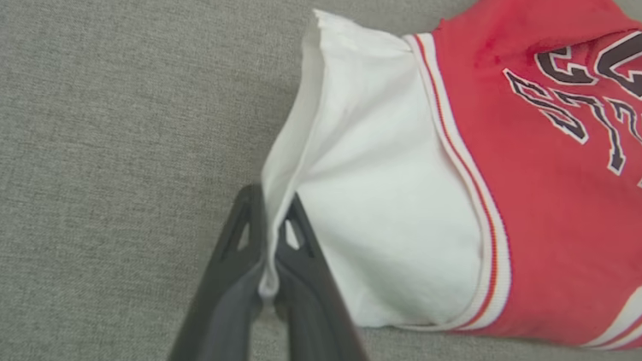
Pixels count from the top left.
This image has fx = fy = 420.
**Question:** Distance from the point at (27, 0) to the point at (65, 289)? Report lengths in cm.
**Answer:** 13.9 cm

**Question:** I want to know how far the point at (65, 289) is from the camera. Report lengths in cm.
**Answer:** 14.4 cm

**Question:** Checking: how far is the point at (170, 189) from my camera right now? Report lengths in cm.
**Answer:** 17.1 cm

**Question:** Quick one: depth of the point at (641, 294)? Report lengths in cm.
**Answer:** 23.0 cm

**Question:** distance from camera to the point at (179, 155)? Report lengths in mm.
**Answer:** 178 mm

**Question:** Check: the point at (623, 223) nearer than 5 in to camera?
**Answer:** No

